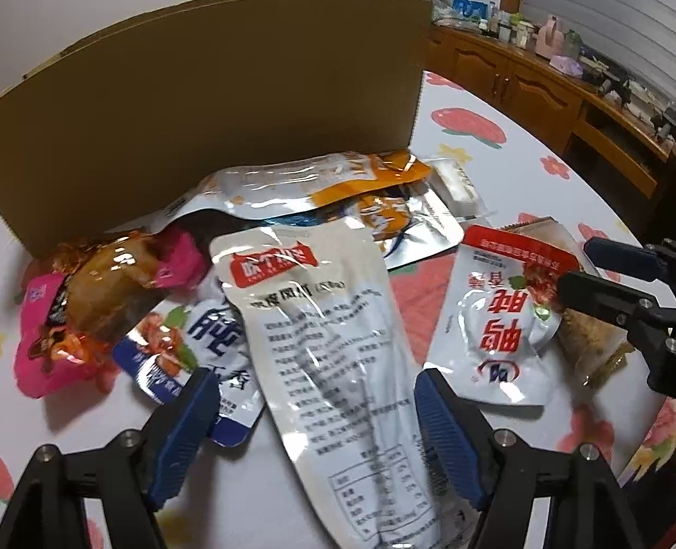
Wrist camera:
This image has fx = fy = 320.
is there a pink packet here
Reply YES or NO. YES
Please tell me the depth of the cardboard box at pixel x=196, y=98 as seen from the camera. 5.6 inches
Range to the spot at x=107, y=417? 4.2 inches
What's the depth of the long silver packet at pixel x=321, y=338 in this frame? 4.6 inches
